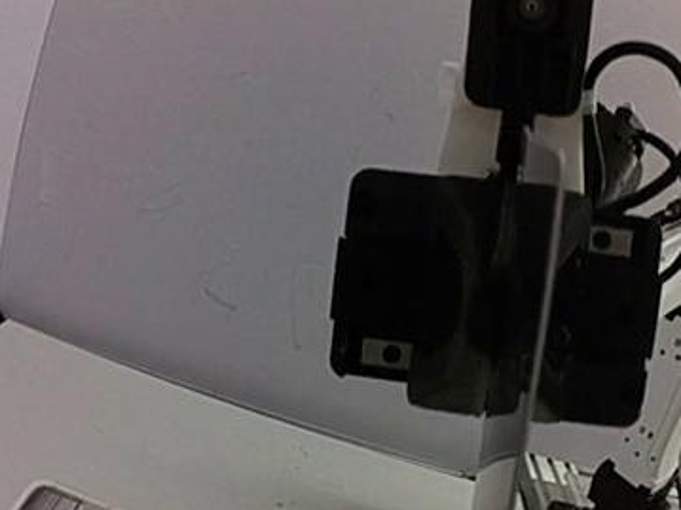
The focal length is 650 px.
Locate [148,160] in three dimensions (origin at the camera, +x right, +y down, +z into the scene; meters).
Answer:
(-0.225, -0.112, 0.735)

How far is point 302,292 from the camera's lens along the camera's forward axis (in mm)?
770

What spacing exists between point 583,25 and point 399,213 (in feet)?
0.256

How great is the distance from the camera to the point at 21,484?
1.715 feet

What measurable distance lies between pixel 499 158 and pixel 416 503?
1.959 feet

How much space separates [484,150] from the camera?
0.194m

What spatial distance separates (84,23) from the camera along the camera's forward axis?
0.693 m

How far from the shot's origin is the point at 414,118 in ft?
2.313

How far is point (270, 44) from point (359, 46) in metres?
0.098

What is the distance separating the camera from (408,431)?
0.805m

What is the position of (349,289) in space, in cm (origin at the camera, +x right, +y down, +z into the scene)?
(0.3, 1.1, 19.9)

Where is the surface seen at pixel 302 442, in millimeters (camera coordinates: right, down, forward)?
(-47, 222, 746)

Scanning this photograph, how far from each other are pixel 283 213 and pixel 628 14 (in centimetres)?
46.1

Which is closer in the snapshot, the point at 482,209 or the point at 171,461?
the point at 482,209

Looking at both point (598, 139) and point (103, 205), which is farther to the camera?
point (103, 205)

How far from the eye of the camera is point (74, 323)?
798 millimetres

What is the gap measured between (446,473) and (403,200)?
27.02 inches

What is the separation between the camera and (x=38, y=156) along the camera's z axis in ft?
2.428

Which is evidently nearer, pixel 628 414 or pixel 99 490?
pixel 628 414

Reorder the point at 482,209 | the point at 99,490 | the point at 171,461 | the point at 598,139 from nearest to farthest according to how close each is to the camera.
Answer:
the point at 482,209 → the point at 598,139 → the point at 99,490 → the point at 171,461

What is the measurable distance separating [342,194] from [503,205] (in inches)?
22.08

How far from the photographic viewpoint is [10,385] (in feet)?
2.125

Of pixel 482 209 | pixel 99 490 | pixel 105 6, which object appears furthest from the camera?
pixel 105 6
